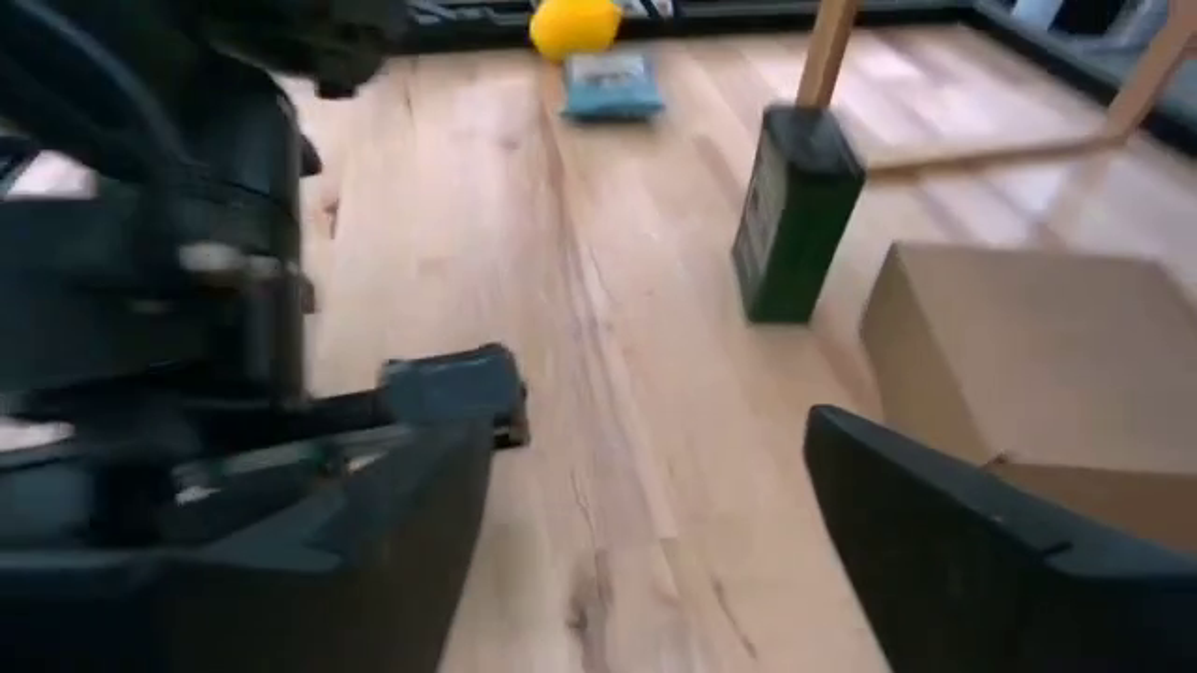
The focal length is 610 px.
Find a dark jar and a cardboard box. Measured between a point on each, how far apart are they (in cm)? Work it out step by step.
Dark jar: at (795, 214), depth ~ 23.7 cm
Cardboard box: at (1029, 356), depth ~ 20.0 cm
Gap in the image plane ~ 8.6 cm
Depth gap = 23.7 - 20.0 = 3.7 cm
Straight-line distance = sqrt(gap in the image plane**2 + depth gap**2) = sqrt(8.6**2 + 3.7**2) = 9.4 cm
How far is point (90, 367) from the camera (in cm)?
11.6
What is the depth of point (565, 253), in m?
0.315
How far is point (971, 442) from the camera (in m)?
0.188
